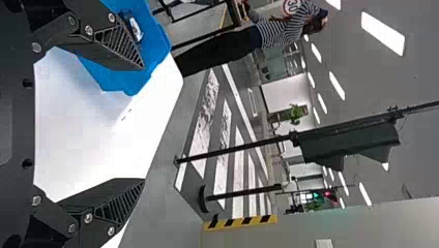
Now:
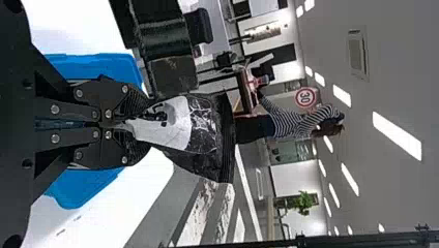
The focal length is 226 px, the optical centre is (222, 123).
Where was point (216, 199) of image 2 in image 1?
[216, 118]
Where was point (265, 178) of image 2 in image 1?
[257, 97]
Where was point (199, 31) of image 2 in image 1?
out of view
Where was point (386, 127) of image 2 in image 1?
[374, 27]
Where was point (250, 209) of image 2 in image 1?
[246, 125]
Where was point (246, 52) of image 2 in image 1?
out of view
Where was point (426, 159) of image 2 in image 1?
[407, 54]
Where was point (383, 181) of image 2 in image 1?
[367, 82]
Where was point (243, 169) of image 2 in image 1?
[236, 90]
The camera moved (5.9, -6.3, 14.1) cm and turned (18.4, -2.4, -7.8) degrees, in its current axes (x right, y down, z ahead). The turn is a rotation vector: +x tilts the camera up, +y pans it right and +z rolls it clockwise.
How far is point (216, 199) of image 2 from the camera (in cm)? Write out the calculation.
In image 1: (216, 118)
Lens distortion: small
Corrected for the turn = (216, 118) rotated by (-18.4, 2.4, 7.8) degrees = (221, 192)
Disparity in y = 192 - 199 = -7 px, too small to triangulate
Estimated depth ≈ 342.1 cm
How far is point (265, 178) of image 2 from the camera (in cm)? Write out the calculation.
In image 1: (257, 97)
Lens distortion: small
Corrected for the turn = (257, 97) rotated by (-18.4, 2.4, 7.8) degrees = (266, 176)
Disparity in y = 176 - 178 = -2 px, too small to triangulate
Estimated depth ≈ 712.9 cm
